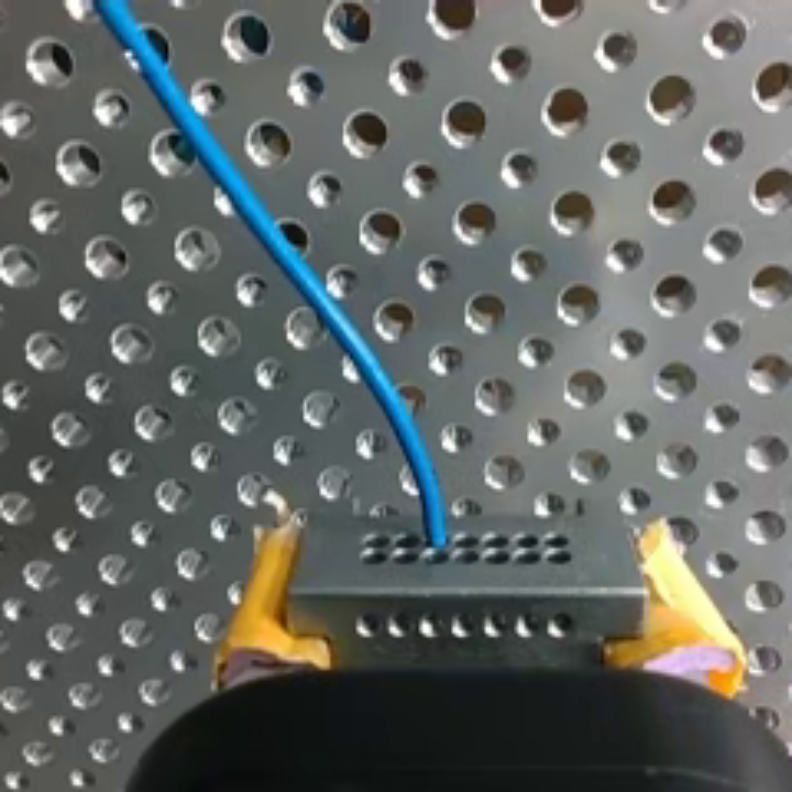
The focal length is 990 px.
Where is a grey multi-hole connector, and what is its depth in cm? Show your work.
Location: (516, 598)
Edges: (292, 590), (645, 590)
Span in pixels = 645 − 292 = 353 px
Actual span ≈ 4.3 cm
Distance = focal length × actual span ÷ span in pixels = 990 × 4.3 ÷ 353 = 12.1 cm
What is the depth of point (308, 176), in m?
0.20
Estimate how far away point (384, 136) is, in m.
0.20
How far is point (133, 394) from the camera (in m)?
0.23
